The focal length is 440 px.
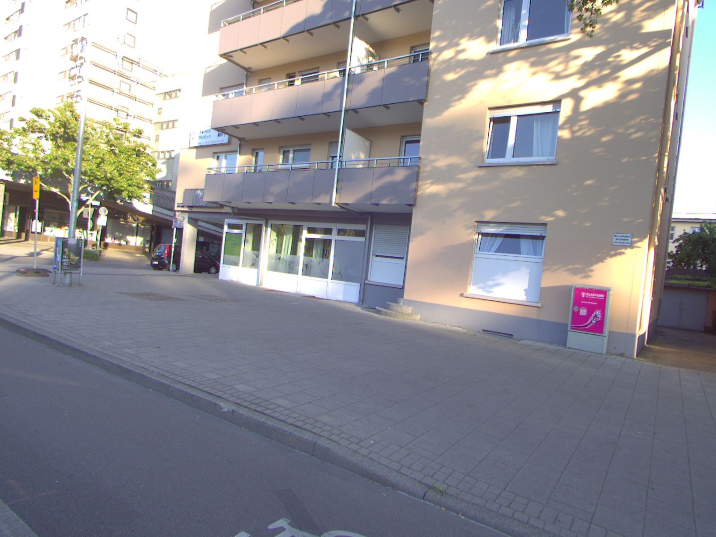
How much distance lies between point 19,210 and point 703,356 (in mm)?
57108

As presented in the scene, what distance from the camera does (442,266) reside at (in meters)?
11.5

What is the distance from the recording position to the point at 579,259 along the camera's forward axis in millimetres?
9511

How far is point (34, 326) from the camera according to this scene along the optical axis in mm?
7034

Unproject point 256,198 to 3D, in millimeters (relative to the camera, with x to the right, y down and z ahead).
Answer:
(-3528, -2355, 15779)

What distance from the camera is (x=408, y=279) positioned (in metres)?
12.1

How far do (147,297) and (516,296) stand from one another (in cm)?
923

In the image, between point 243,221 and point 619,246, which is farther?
point 243,221

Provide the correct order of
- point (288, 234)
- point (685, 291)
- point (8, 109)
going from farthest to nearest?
1. point (8, 109)
2. point (685, 291)
3. point (288, 234)

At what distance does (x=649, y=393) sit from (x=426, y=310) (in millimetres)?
6022

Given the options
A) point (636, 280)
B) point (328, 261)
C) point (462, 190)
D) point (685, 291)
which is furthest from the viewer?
point (685, 291)

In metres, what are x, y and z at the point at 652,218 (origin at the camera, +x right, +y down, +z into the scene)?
(6.22, -1.02, 9.03)

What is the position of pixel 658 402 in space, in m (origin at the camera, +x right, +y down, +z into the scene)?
(4.12, 1.77, 5.79)

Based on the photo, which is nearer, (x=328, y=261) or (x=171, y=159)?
(x=328, y=261)

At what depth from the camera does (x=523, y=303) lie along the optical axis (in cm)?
1011

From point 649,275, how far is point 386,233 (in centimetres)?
757

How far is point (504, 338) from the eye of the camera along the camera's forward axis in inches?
396

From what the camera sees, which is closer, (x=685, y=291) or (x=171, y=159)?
(x=685, y=291)

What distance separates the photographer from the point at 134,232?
5008 cm

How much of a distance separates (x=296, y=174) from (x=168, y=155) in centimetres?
4675

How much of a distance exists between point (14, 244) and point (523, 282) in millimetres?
41072

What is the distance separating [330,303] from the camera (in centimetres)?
1426

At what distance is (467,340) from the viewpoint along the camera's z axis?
9.29m
